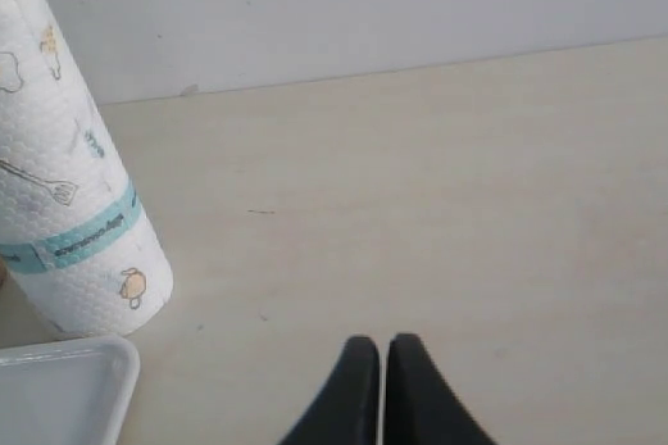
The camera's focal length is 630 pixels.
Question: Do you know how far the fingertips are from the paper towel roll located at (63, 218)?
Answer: 11.1 in

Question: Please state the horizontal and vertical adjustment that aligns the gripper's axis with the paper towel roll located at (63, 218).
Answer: 6.7 in left, then 2.0 in down

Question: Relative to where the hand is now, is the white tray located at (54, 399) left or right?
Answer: left

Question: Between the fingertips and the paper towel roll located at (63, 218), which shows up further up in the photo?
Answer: the paper towel roll located at (63, 218)

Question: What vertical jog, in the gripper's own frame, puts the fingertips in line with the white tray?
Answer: 6.1 in down

